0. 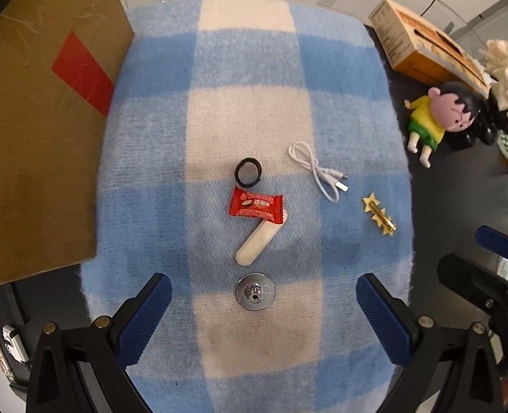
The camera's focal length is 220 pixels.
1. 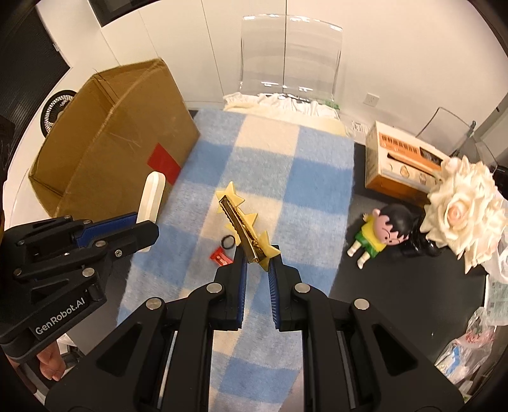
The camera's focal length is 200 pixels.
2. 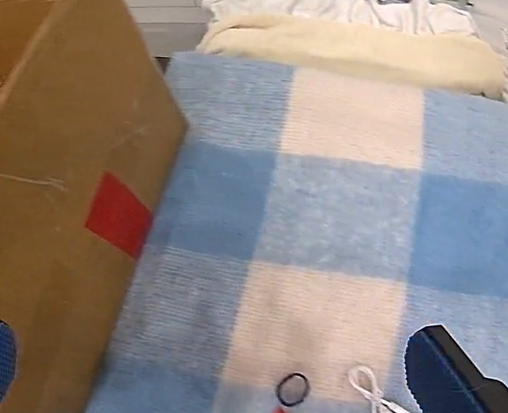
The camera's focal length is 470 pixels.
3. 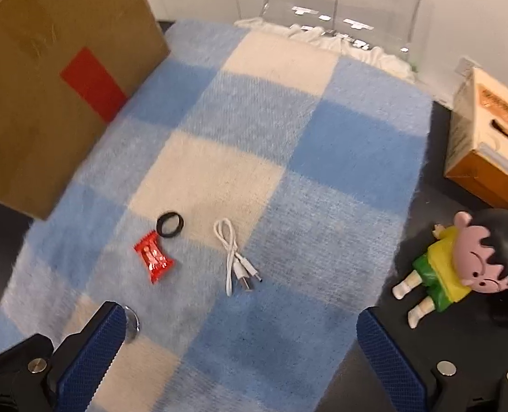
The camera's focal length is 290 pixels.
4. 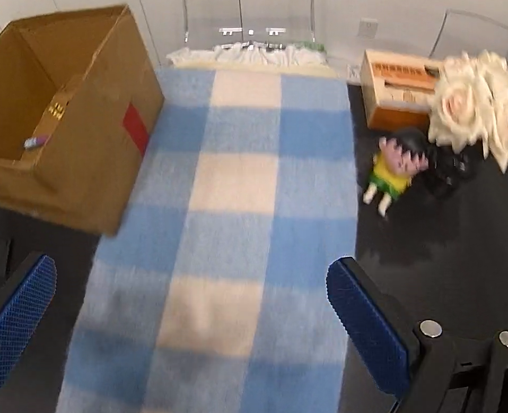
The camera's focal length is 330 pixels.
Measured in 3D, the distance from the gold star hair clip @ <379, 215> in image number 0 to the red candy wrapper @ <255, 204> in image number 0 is 5.5 inches.
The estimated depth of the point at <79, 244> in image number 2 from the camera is 11.6 inches.
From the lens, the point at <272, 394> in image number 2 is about 13.7 inches away.
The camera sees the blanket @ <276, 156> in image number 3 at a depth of 11.1 inches.
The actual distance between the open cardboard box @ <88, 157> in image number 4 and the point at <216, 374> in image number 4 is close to 13.0 inches.
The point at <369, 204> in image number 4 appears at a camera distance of 19.6 inches.
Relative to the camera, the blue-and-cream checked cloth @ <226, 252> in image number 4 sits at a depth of 18.4 inches.
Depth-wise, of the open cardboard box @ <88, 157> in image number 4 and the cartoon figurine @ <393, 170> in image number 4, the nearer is the open cardboard box.
